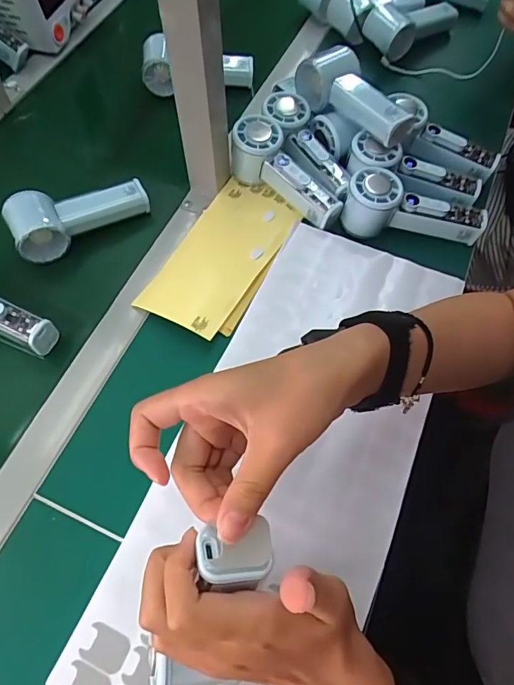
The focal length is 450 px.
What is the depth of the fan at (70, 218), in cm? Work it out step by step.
Opposite edges: (11, 236), (140, 181)
Real size ≈ 15.9 cm
Apparent size = √((140 - 11)² + (236 - 181)²) = 140 px
Distance = focal length · real size / apparent size = 450 · 15.9 / 140 = 51.1 cm
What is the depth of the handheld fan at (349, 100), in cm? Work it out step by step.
Opposite edges: (310, 57), (393, 146)
Real size ≈ 14.3 cm
Apparent size = √((393 - 310)² + (146 - 57)²) = 122 px
Distance = focal length · real size / apparent size = 450 · 14.3 / 122 = 52.7 cm
